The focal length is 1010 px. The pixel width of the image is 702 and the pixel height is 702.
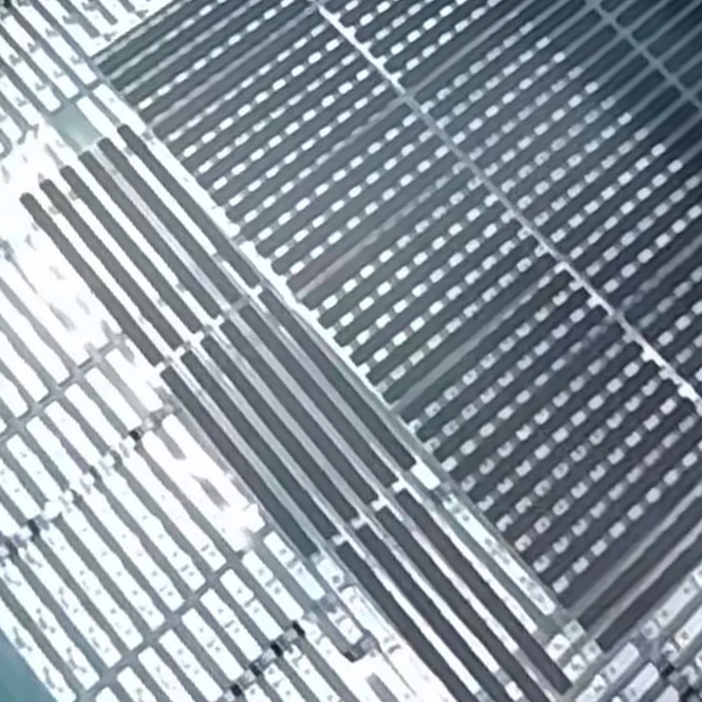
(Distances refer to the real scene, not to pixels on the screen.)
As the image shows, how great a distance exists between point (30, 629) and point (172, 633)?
3.4 cm

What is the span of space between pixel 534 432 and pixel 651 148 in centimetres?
8.7

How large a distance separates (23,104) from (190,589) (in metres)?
0.141

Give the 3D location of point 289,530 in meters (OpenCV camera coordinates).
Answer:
(-0.015, 0.043, 0.257)

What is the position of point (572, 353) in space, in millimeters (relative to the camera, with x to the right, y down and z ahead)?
(58, 0, 265)

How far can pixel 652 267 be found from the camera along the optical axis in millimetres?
271

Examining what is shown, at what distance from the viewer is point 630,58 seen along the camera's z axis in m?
0.285

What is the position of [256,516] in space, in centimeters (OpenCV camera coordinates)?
(-2.3, 4.0, 25.8)

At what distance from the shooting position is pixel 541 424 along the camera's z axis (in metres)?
0.262

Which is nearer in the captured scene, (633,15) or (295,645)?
(295,645)

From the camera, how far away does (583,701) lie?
0.249m

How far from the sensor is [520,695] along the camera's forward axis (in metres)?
0.248

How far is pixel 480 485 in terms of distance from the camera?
0.848 feet

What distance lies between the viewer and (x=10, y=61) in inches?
11.33

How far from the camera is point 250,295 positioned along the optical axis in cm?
26.9

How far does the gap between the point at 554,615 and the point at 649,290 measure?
0.087 m

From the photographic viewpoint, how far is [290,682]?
0.251 metres

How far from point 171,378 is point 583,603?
11.6 centimetres

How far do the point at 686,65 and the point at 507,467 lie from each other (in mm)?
128
